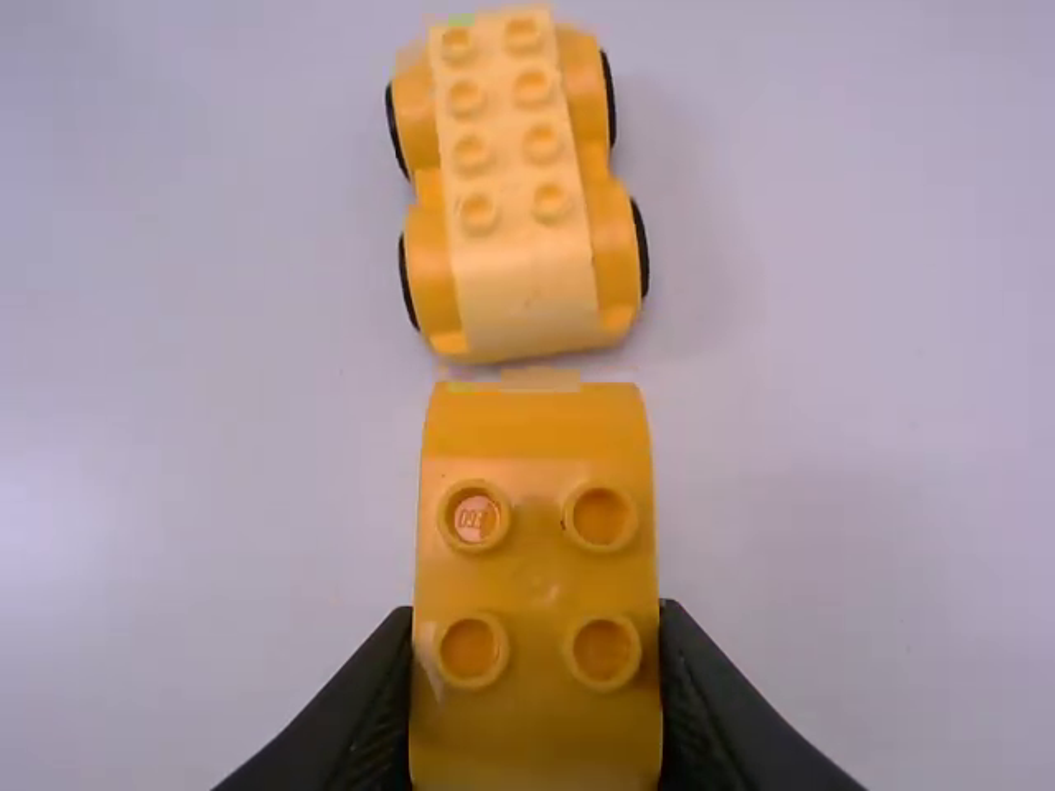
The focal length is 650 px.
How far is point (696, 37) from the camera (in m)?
0.20
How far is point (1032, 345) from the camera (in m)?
0.17
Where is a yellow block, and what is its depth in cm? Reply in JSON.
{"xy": [536, 597], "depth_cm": 8.1}
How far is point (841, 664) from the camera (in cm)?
15.0
